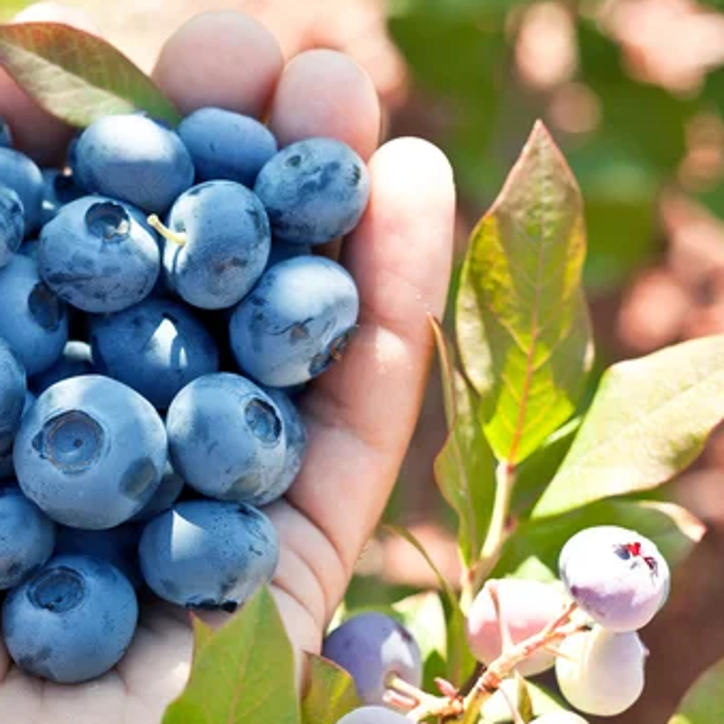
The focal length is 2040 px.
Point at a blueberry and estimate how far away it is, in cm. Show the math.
Position in the image: (90, 451)
Endpoints: (37, 502), (144, 400)
Span in the image = sqrt((144 - 37)**2 + (502 - 400)**2) = 148 px
Physical span ~ 1.9 cm
Distance = focal length * physical span / span in the image = 2040 * 1.9 / 148 = 26.2 cm
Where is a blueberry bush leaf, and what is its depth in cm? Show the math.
Position in the image: (526, 304)
Endpoints: (517, 462), (539, 124)
Span in the image = sqrt((539 - 517)**2 + (462 - 124)**2) = 339 px
Physical span ~ 4.2 cm
Distance = focal length * physical span / span in the image = 2040 * 4.2 / 339 = 25.3 cm
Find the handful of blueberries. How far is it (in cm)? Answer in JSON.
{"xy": [80, 362], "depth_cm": 28.1}
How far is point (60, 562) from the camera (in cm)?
26.5
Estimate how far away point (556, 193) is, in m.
0.248
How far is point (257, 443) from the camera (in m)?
0.260
